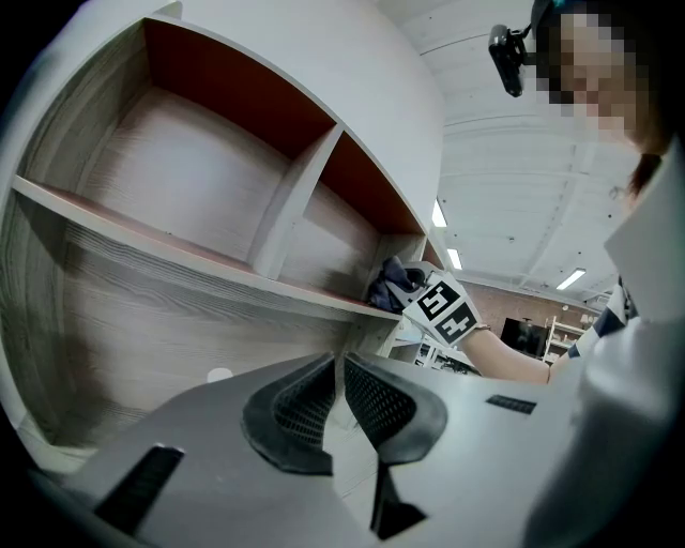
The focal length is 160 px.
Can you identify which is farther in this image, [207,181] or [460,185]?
[460,185]

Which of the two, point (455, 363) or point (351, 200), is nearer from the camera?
point (351, 200)

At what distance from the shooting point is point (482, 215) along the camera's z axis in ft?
6.539

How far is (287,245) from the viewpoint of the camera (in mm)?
157

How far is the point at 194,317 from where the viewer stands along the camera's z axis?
19.7 centimetres

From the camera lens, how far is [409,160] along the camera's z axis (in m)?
0.496

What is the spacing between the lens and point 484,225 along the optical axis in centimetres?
216.2

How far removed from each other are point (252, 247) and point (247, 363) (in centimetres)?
22.2

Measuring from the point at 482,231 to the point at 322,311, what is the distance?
11.188 feet

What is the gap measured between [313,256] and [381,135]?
0.414m

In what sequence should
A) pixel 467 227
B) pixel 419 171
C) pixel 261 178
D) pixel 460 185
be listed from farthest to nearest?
pixel 467 227, pixel 460 185, pixel 419 171, pixel 261 178

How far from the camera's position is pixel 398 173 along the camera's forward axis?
0.463 metres

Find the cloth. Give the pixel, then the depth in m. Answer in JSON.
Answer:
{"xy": [380, 291], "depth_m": 0.359}

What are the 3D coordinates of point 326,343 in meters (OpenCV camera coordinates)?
(-0.032, 0.178, 0.392)

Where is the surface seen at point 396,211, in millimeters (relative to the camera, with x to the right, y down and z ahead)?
(120, -131, 317)

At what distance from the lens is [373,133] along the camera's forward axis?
0.359 meters

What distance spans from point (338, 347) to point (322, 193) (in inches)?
15.31

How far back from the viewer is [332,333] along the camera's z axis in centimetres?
39.8
